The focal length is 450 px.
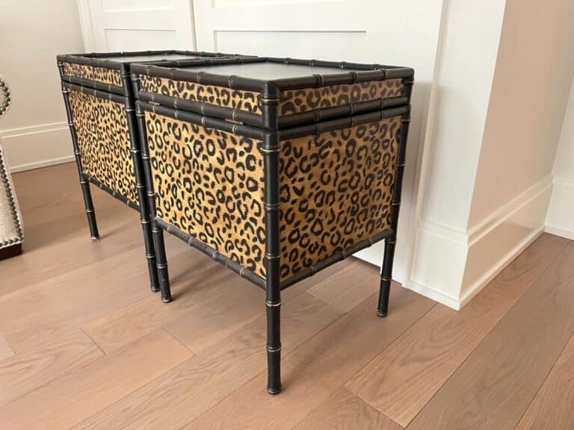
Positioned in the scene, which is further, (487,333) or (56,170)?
(56,170)

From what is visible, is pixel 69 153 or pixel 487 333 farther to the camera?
pixel 69 153

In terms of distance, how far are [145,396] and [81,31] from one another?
2.24m

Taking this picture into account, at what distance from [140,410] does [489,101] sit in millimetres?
1046

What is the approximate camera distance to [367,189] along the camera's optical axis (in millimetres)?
1021

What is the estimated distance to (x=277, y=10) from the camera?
1430 mm

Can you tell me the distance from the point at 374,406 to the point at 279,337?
9.6 inches

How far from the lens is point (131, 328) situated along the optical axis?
118 centimetres

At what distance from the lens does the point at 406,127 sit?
1.04m

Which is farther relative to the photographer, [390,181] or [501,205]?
[501,205]

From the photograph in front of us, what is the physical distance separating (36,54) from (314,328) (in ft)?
7.09

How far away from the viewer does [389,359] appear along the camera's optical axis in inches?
42.0

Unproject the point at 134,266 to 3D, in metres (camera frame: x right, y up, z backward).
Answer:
(-0.50, -0.17, -1.48)

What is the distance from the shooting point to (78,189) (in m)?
2.15

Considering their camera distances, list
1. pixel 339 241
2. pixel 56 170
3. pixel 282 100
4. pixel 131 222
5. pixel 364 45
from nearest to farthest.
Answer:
pixel 282 100
pixel 339 241
pixel 364 45
pixel 131 222
pixel 56 170

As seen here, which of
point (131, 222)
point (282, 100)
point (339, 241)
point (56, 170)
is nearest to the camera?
point (282, 100)

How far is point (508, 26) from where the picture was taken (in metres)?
1.03

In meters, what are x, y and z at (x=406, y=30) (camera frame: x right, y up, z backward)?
(0.30, 0.47, -1.13)

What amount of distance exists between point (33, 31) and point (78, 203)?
3.41ft

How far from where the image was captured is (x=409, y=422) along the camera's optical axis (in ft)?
2.94

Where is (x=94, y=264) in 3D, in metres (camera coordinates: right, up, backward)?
(-0.64, -0.17, -1.50)

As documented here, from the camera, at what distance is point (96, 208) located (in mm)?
1942

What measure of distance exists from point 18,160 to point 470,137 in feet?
7.45
